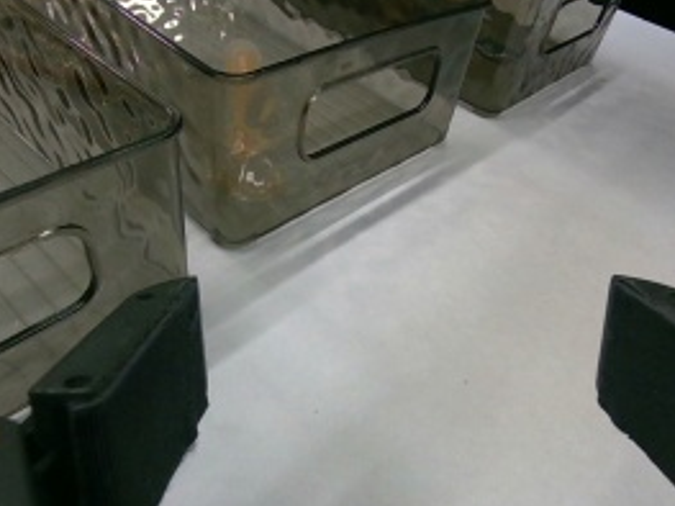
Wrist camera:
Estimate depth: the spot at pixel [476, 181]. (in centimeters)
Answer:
28.6 centimetres.
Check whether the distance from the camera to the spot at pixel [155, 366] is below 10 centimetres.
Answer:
Yes.
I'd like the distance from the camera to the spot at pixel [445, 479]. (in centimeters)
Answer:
17.0 centimetres.
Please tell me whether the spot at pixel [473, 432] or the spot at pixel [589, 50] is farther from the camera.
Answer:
The spot at pixel [589, 50].
